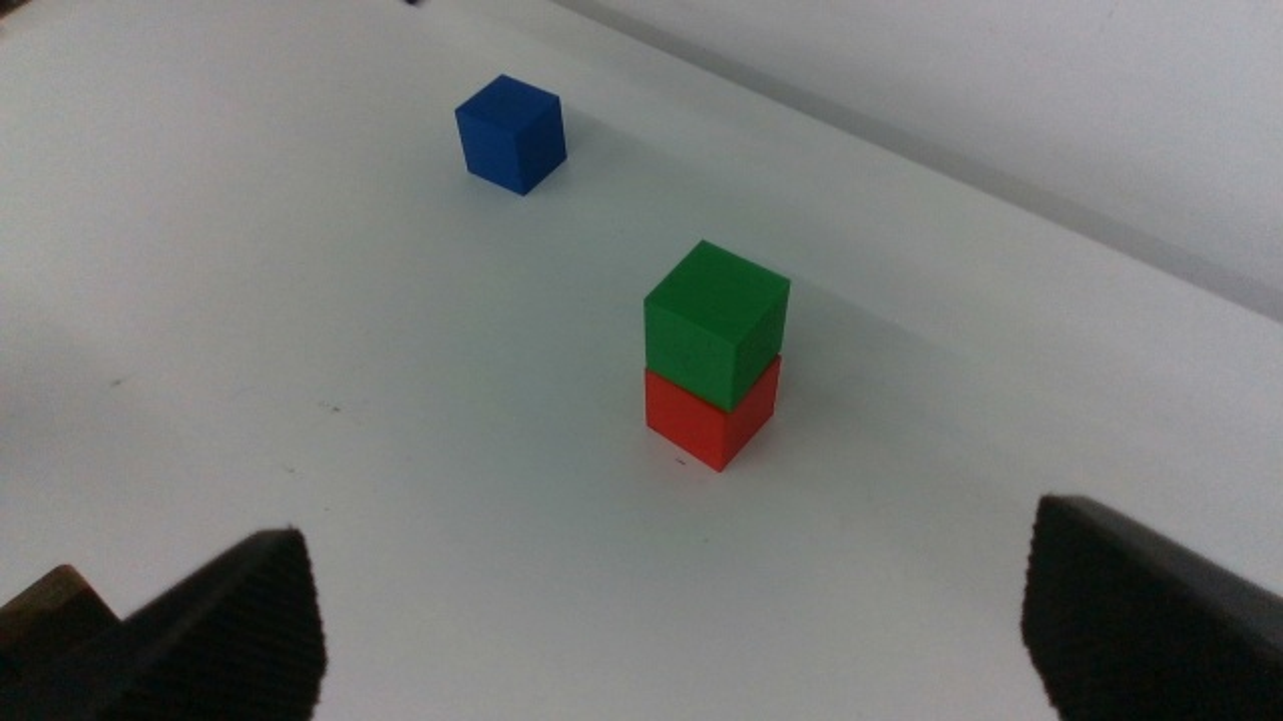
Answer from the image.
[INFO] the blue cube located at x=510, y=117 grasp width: 8 centimetres
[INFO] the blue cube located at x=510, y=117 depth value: 57 centimetres
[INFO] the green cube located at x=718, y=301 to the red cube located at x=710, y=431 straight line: 7 centimetres
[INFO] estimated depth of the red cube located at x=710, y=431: 44 centimetres
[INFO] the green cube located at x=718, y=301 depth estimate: 40 centimetres
